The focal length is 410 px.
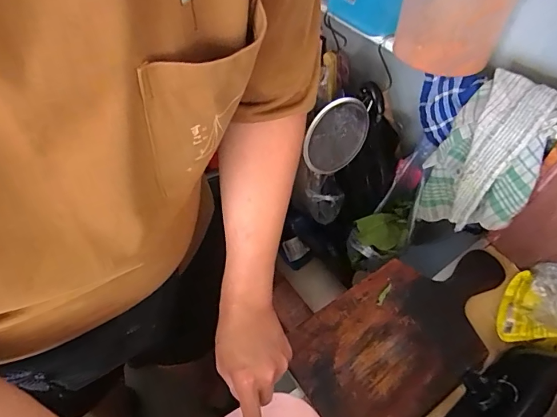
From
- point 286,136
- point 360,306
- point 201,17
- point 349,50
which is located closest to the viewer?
point 201,17

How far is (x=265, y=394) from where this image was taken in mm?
432

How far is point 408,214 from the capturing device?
0.77m

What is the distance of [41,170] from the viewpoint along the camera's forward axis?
224 mm

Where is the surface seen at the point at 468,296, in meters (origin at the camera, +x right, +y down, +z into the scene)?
(0.277, 0.128, 0.591)

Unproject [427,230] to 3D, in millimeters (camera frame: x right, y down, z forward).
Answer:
(327, 48, 890)

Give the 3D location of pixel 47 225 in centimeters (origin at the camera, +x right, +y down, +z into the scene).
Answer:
(-13.8, 1.0, 24.2)

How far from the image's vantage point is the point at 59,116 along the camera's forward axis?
0.21 metres

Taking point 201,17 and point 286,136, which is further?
point 286,136

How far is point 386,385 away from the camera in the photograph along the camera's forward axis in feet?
1.67

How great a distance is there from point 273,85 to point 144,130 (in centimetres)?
15.8

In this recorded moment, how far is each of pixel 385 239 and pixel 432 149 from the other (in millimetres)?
169

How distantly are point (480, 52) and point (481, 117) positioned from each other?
0.09m

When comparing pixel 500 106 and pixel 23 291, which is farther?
pixel 500 106

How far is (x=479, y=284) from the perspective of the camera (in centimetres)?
59.9

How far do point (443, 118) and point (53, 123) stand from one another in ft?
1.67

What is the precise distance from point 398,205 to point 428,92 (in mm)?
244

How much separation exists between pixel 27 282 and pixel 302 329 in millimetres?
375

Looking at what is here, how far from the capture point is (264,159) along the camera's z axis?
16.35 inches

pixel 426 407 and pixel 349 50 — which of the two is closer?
pixel 426 407

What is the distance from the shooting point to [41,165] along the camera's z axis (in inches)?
8.76

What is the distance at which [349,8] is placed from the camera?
2.070 ft

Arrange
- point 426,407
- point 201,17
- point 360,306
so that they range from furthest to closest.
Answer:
point 360,306 > point 426,407 > point 201,17
